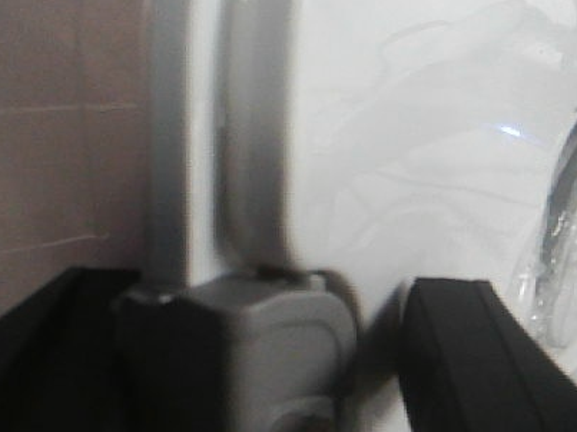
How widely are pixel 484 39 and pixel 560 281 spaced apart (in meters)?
0.07

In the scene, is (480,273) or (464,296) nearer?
(464,296)

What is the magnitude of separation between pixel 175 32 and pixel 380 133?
34mm

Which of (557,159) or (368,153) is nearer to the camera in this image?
(368,153)

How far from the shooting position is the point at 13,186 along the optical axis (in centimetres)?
10.6

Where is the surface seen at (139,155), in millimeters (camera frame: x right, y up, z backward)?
(-19, 8, -89)

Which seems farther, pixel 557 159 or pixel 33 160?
pixel 557 159

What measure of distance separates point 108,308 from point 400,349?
47 mm

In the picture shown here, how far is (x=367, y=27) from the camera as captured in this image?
92 millimetres

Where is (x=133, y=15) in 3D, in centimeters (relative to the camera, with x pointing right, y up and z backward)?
(-1.9, 2.5, -8.5)

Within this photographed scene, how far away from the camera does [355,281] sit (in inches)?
4.10

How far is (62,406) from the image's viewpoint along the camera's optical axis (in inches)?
3.03

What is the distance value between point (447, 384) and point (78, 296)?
48 mm

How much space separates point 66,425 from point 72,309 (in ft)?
0.06

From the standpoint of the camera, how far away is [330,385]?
102 mm

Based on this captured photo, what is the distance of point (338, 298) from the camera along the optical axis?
0.10 metres

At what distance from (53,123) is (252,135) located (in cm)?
3.0

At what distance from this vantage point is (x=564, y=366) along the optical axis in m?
0.18

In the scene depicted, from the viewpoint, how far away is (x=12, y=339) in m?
0.08

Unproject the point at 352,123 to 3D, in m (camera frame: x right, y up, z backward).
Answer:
(0.009, 0.013, -0.096)

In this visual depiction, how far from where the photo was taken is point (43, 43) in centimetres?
9.6
